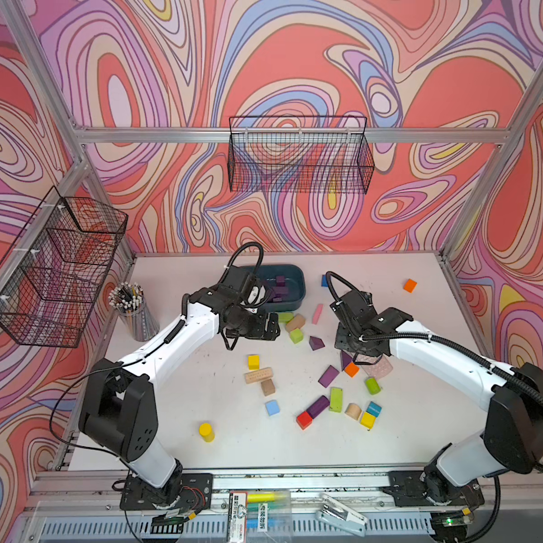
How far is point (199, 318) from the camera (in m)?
0.573
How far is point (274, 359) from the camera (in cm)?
95.5
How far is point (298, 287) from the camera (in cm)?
111.7
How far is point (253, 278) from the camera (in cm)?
71.1
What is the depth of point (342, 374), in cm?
93.4
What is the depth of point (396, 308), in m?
0.630
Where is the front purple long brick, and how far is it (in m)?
(322, 402), 0.861 m
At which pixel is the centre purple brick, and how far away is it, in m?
(331, 373), 0.926 m
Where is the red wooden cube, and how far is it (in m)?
(304, 419), 0.841 m
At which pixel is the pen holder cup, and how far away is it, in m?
(128, 301), 0.868 m
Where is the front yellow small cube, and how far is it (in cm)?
(368, 420), 84.6 cm
